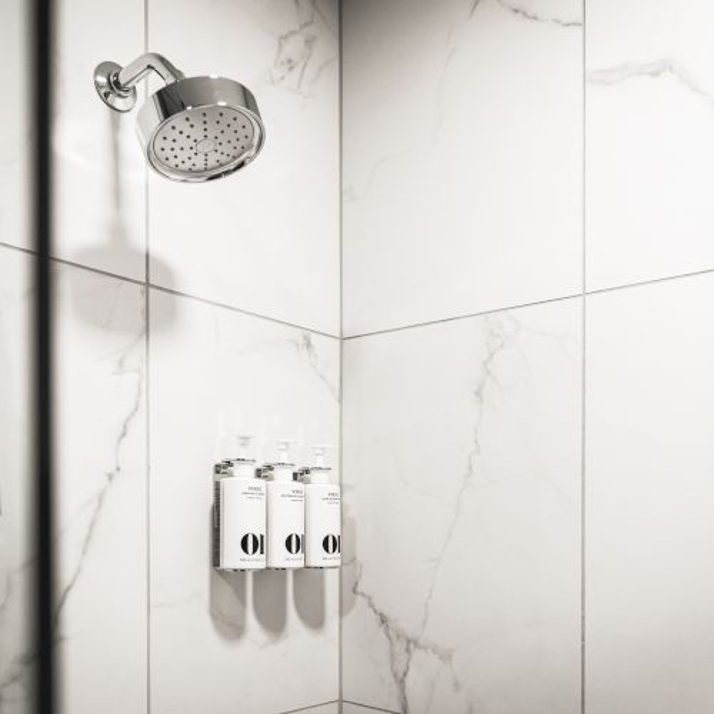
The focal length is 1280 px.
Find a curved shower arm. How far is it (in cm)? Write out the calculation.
Location: (129, 77)
Edges: (97, 90), (172, 64)
Apparent size = √((172 - 97)² + (90 - 64)²) = 79 px
Actual size ≈ 10.7 cm
Distance from the camera = focal length × actual size / apparent size = 1280 × 10.7 / 79 = 173.4 cm
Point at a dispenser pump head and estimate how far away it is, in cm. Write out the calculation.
Location: (243, 459)
Edges: (243, 477), (244, 434)
Apparent size = √((244 - 243)² + (477 - 434)²) = 43 px
Actual size ≈ 6.2 cm
Distance from the camera = focal length × actual size / apparent size = 1280 × 6.2 / 43 = 184.6 cm
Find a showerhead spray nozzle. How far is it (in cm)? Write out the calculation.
Location: (186, 119)
Edges: (94, 70), (256, 154)
Apparent size = √((256 - 94)² + (154 - 70)²) = 182 px
Actual size ≈ 23.4 cm
Distance from the camera = focal length × actual size / apparent size = 1280 × 23.4 / 182 = 164.6 cm
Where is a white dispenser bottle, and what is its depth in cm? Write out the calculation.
Location: (239, 513)
Edges: (239, 436), (239, 569)
Apparent size = 569 - 436 = 133 px
Actual size ≈ 19.0 cm
Distance from the camera = focal length × actual size / apparent size = 1280 × 19.0 / 133 = 182.9 cm
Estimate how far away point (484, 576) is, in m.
1.92
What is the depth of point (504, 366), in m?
1.94
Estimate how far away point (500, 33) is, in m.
2.00
